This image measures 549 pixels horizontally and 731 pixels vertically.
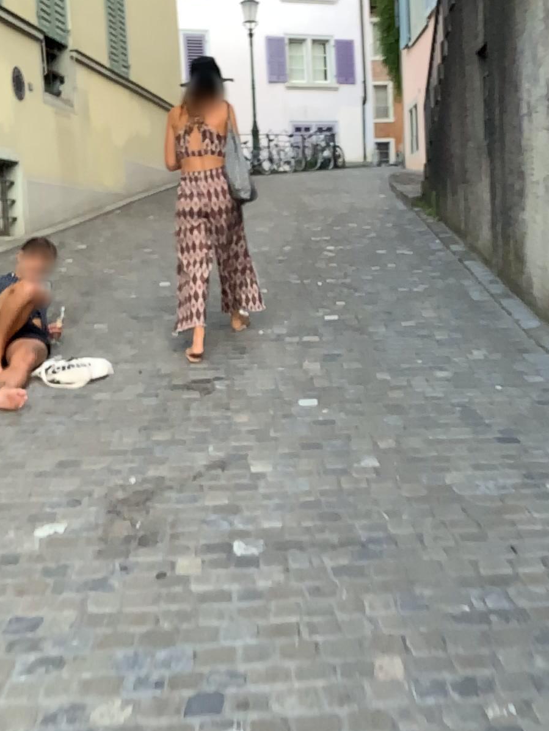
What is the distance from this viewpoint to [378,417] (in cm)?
437

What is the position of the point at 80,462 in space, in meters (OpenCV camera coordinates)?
(-0.74, 0.37, 3.87)

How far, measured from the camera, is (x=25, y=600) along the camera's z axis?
9.27 feet

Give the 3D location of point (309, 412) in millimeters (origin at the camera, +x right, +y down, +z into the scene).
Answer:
(157, 208, 4443)

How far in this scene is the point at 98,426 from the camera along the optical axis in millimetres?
4298

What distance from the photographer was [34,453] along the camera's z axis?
3.96 m

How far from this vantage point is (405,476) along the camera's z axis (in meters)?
3.68

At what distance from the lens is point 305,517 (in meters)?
3.34

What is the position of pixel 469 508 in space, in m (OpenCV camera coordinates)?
(0.66, 0.48, 3.38)

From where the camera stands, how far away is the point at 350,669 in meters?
2.46

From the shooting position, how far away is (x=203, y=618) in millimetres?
2716

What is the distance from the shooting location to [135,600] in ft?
9.26
